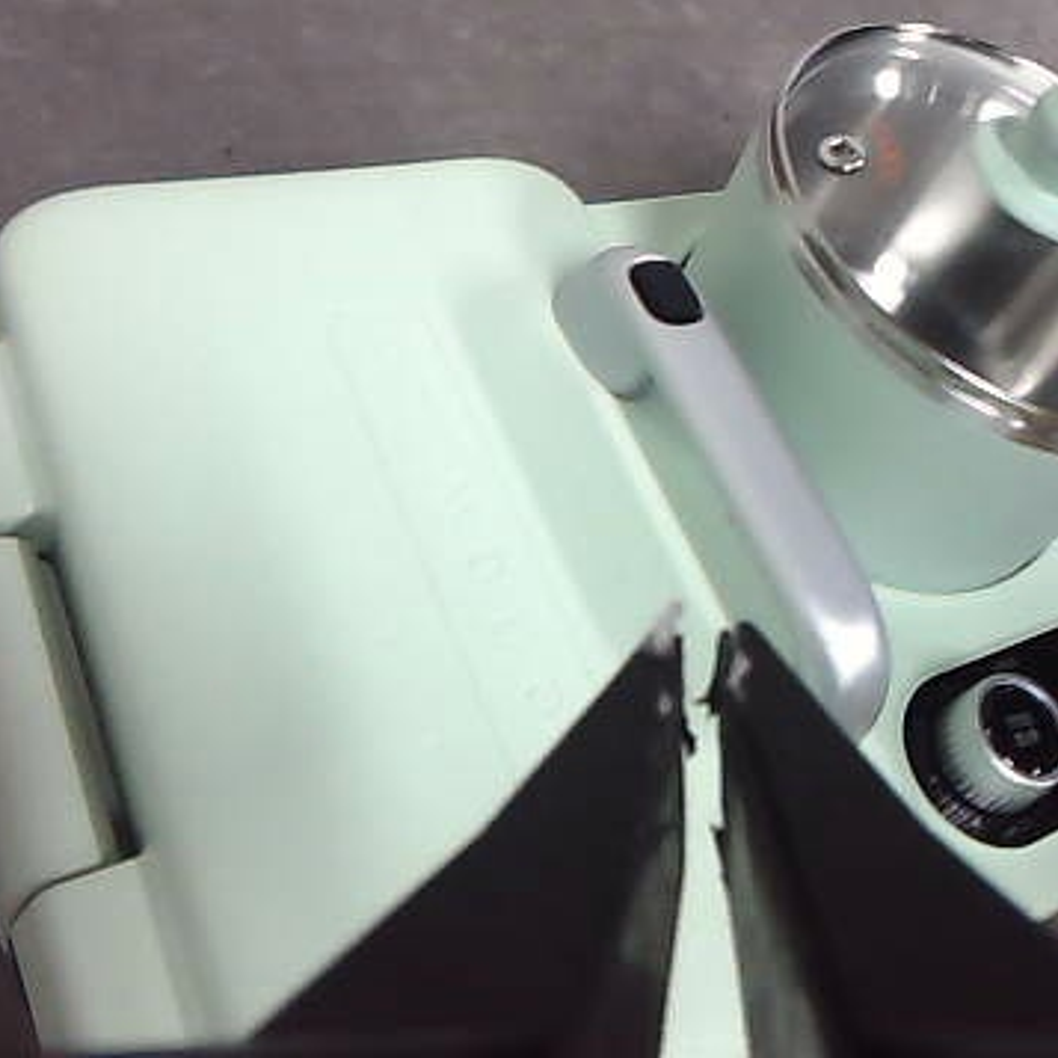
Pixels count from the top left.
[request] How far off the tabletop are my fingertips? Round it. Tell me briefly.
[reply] To bring its tips level with the tabletop, the hand must descend 26 cm.
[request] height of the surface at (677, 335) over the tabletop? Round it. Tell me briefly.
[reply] Relative to the tabletop, the height of the surface at (677, 335) is 13 cm.
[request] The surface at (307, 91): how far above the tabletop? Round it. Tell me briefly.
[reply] The surface at (307, 91) is 0 cm above the tabletop.
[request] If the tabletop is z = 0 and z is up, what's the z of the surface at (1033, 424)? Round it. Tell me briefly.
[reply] The surface at (1033, 424) is 14 cm above the tabletop.
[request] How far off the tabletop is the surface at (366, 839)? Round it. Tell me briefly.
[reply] Measured up from the tabletop, the surface at (366, 839) is at 9 cm.
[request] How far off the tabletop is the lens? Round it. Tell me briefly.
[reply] The lens's height over the tabletop is 37 cm.
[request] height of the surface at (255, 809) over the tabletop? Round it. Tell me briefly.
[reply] The surface at (255, 809) is 9 cm above the tabletop.
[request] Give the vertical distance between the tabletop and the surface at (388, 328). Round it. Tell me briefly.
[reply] Relative to the tabletop, the height of the surface at (388, 328) is 9 cm.
